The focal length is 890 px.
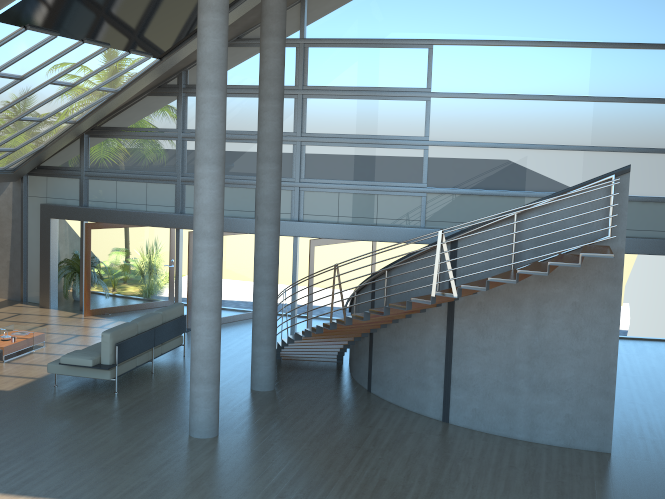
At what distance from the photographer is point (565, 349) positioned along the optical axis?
447 inches

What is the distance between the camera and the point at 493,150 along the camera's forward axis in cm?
1643

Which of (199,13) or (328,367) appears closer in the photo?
(199,13)

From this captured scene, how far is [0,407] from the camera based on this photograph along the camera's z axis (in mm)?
12200

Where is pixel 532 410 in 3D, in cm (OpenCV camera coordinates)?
(259, 208, 1159)

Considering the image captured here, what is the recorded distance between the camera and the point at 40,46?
12.9m

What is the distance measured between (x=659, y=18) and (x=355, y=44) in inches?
216

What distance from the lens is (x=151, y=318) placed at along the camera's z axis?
14.2 m

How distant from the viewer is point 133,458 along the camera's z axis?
34.3 ft

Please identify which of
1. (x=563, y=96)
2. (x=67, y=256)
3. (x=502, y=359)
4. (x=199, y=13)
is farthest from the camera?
(x=67, y=256)

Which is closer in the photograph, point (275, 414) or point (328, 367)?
point (275, 414)

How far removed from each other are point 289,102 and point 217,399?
7.49 metres

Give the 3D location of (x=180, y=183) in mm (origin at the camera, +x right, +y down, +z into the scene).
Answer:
(-3080, -1338, 17891)

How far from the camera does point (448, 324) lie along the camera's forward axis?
1217cm

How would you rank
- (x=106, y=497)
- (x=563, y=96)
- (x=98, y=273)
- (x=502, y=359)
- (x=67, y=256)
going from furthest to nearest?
1. (x=67, y=256)
2. (x=98, y=273)
3. (x=563, y=96)
4. (x=502, y=359)
5. (x=106, y=497)

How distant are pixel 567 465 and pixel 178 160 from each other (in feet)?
33.5

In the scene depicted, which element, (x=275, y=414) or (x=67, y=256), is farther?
(x=67, y=256)

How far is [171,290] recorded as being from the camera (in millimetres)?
20087

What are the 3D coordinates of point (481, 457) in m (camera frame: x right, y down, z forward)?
(1.83, 2.55, 10.98)

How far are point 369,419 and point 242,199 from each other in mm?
6604

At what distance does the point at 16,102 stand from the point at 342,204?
616 centimetres

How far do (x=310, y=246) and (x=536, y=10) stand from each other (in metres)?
5.98

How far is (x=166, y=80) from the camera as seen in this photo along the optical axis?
1776 cm
